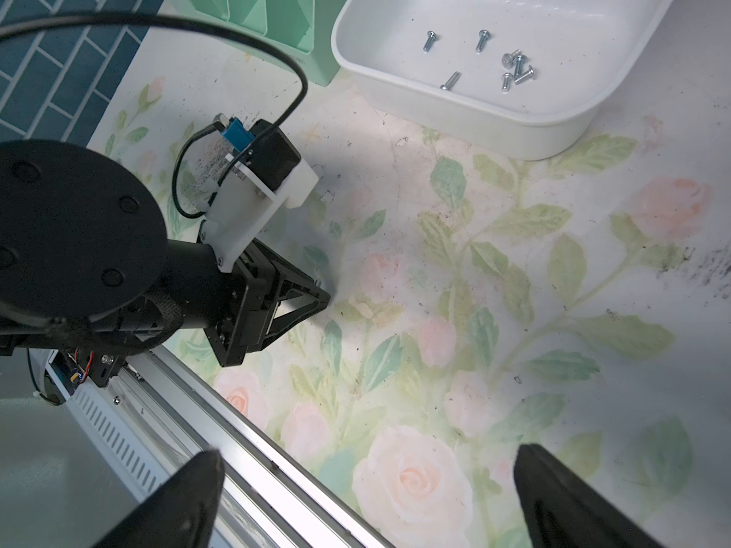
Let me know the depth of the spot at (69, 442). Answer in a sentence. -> The distance between the lens and the spot at (69, 442) is 15.1 inches.
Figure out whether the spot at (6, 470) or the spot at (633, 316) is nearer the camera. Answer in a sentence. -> Of the spot at (6, 470) and the spot at (633, 316), the one nearer the lens is the spot at (633, 316).
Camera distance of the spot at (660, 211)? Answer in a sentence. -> Seen from the camera, the spot at (660, 211) lies at a depth of 9.2 inches.
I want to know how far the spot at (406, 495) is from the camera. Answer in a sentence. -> The spot at (406, 495) appears at a camera distance of 9.6 inches.
